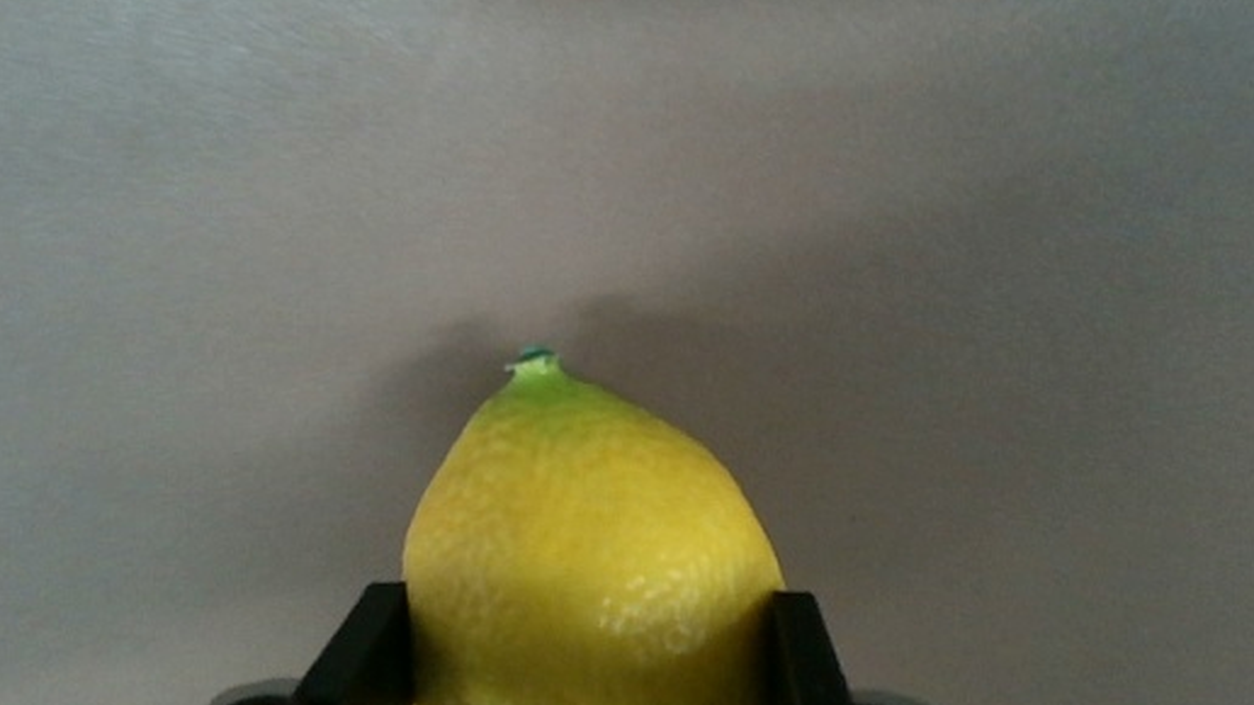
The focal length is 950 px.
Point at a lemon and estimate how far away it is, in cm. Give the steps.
Location: (589, 562)
Edges: (411, 612), (764, 612)
Size in the image = 764 - 411 = 353 px
Physical size ≈ 5.6 cm
Distance from the camera = focal length · physical size / size in the image = 950 · 5.6 / 353 = 15.1 cm
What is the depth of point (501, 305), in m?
0.177
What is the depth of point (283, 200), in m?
0.169
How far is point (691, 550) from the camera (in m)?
0.146
